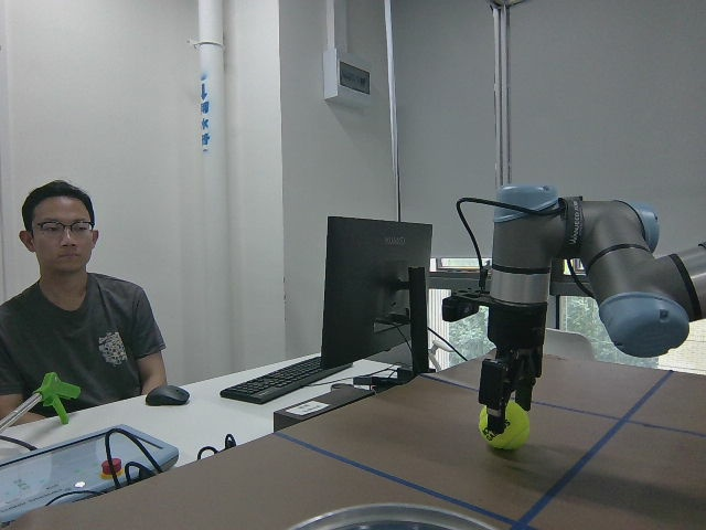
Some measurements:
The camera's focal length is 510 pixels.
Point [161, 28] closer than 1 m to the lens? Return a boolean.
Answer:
False
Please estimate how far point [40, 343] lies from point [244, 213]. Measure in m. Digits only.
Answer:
1.28
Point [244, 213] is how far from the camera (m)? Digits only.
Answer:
2.55
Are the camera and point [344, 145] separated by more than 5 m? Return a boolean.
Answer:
False
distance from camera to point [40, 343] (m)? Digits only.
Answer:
1.40
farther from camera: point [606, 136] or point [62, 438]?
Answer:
point [606, 136]
